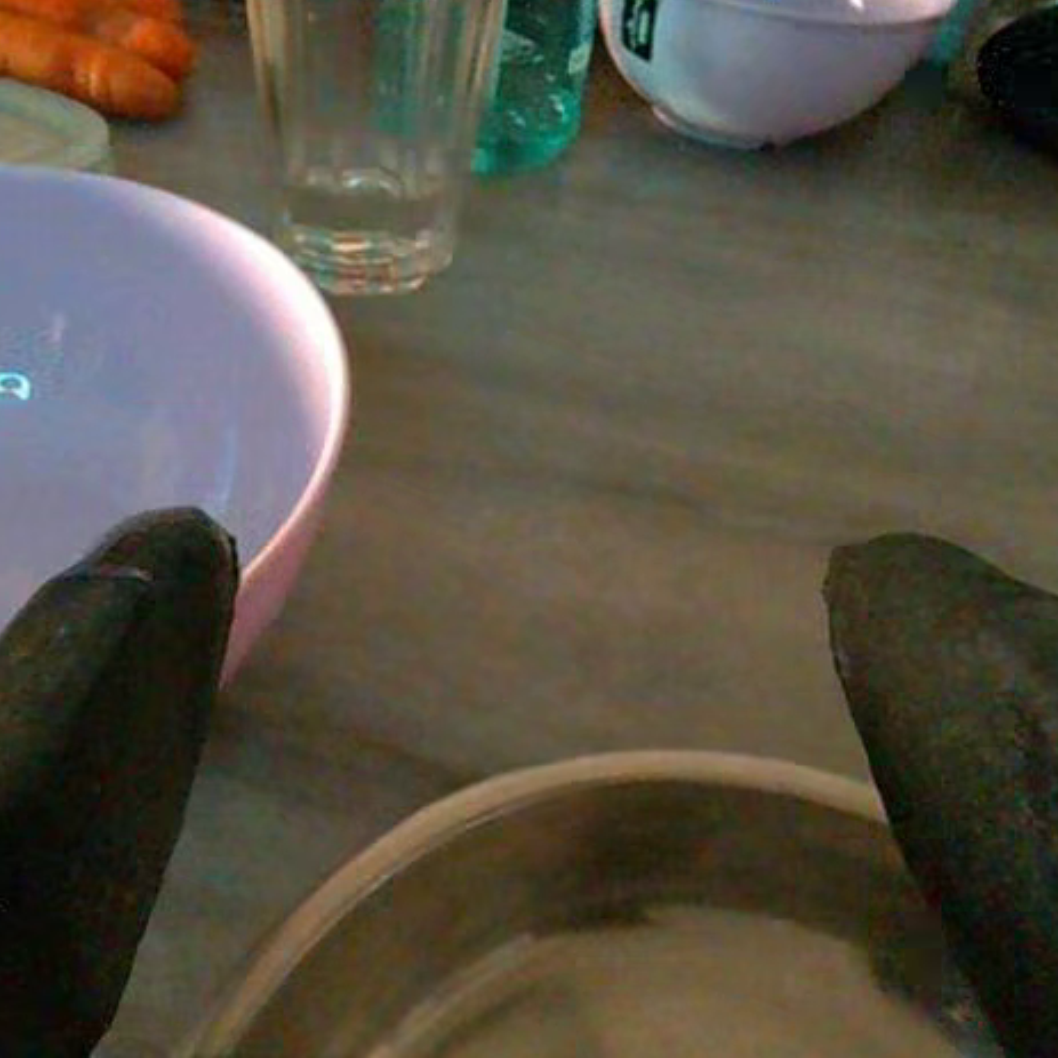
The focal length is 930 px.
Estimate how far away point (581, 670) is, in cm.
17.8
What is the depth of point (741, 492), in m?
0.22
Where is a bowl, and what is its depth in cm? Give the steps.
Pixel: (752, 53)
Edge pixels: (611, 54), (919, 54)
Size in the image = 919 - 611 = 308 px
Real size ≈ 11.0 cm
Distance = focal length · real size / size in the image = 930 · 11.0 / 308 = 33.2 cm
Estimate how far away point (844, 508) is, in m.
0.22
